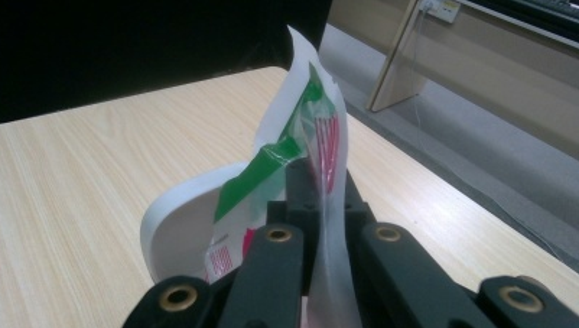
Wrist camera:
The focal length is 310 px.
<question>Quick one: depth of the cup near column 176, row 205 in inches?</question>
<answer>5.2 inches</answer>
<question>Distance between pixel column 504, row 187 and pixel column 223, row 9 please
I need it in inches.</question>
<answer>64.0 inches</answer>
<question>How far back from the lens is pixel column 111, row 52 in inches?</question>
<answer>26.7 inches</answer>
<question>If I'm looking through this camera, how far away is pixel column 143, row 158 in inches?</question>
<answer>15.1 inches</answer>
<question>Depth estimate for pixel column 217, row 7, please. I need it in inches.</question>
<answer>32.3 inches</answer>
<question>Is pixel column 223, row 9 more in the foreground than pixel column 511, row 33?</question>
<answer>yes</answer>
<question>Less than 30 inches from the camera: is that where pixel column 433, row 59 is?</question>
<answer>no</answer>
